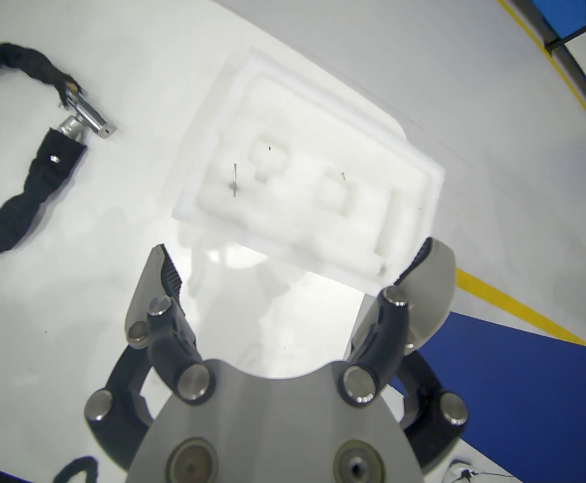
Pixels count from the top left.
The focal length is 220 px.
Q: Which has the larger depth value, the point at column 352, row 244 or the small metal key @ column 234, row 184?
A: The point at column 352, row 244.
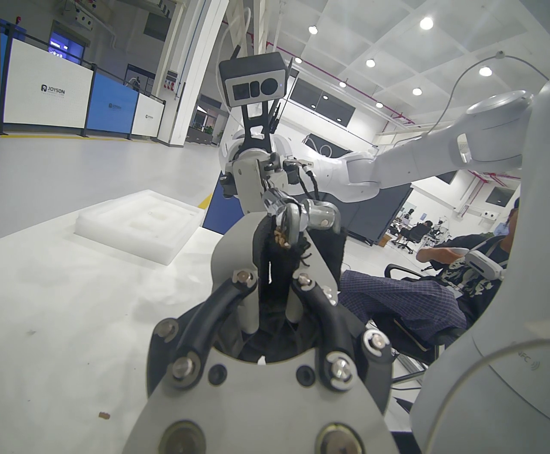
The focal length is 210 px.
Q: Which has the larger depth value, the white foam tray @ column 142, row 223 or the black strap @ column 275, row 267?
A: The white foam tray.
